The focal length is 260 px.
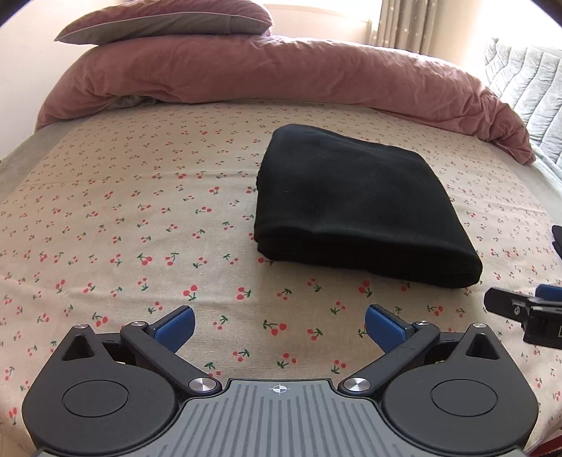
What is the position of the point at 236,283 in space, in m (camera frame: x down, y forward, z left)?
(0.048, 0.223, 0.038)

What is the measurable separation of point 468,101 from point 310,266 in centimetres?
82.2

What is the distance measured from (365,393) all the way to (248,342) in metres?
0.145

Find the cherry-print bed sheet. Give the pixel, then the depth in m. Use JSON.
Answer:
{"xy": [121, 218], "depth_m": 0.271}

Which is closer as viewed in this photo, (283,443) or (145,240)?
(283,443)

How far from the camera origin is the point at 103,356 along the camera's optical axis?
0.061m

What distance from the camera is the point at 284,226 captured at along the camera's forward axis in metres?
0.211

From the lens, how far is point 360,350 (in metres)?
0.184

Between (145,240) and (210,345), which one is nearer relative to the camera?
(210,345)

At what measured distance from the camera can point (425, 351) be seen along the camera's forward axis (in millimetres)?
74

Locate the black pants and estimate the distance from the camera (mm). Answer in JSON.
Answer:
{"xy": [355, 204], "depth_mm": 234}

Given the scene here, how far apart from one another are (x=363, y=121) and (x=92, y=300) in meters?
0.613

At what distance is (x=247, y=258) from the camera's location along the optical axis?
24.3cm

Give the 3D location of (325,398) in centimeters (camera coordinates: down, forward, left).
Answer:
(4.1, 5.3, -1.1)

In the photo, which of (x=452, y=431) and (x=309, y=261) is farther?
(x=309, y=261)

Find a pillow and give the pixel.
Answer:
(167, 20)

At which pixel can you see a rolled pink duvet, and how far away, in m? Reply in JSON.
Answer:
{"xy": [280, 70], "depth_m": 0.526}

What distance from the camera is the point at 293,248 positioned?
21.8 cm

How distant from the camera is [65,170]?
34.8cm

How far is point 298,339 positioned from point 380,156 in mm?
248

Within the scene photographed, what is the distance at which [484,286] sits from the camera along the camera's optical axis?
0.760 feet
